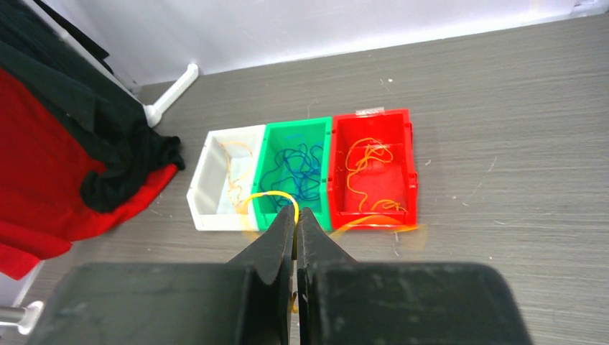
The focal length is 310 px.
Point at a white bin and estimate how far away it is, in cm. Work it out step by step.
Pixel: (212, 208)
Opposite edges: (221, 230), (228, 129)
Size in the image = sqrt((228 - 221)**2 + (230 - 129)**2) = 101 px
True size ~ 18.6 cm
Distance = focal length * true size / size in the image = 310 * 18.6 / 101 = 57.1 cm
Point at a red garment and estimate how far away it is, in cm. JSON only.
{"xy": [47, 219], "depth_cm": 53.2}
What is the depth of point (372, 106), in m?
0.605
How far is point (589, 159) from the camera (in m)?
0.434
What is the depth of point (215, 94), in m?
0.780
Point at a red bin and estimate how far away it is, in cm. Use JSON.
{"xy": [373, 182], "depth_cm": 51.3}
